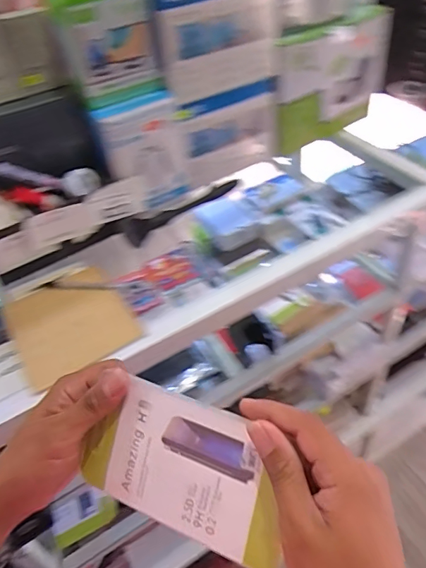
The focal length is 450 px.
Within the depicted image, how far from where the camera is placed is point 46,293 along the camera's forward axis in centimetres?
60.8

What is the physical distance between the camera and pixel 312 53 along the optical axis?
0.689 metres

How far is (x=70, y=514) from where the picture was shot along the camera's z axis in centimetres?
86.2

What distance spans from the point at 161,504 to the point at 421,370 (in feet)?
3.910

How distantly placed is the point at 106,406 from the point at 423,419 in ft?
4.837

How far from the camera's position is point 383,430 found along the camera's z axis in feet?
5.063

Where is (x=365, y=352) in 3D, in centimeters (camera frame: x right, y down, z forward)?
(35.0, 15.3, 104.9)

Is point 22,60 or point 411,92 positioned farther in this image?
point 411,92

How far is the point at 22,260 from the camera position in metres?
0.616

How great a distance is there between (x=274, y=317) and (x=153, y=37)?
1.727 ft

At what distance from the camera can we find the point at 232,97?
67.9cm

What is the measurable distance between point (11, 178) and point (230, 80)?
1.124ft

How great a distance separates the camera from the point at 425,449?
1563 mm

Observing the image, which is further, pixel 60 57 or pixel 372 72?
pixel 372 72

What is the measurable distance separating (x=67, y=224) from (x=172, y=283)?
36.1cm

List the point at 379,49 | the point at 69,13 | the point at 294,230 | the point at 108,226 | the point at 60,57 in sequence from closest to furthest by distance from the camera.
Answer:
the point at 69,13, the point at 60,57, the point at 108,226, the point at 379,49, the point at 294,230

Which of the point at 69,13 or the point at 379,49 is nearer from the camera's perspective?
the point at 69,13

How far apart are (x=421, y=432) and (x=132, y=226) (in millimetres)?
1336

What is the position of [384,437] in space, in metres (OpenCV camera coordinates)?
(0.563, 0.496, 1.536)

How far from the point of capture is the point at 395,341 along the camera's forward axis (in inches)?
42.92

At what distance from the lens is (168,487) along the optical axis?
13.52 inches

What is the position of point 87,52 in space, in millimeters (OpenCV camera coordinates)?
(-156, -288, 539)

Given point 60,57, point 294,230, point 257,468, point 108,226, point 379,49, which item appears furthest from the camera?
point 294,230
